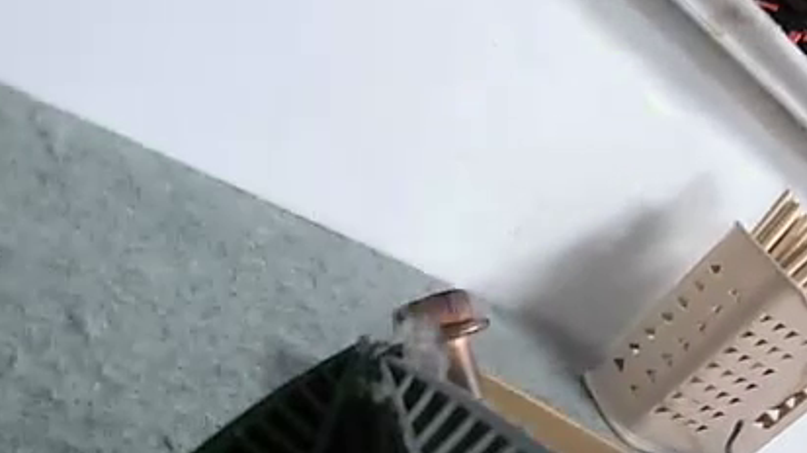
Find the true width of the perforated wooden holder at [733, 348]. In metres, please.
0.158

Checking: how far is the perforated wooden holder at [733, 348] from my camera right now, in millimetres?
599

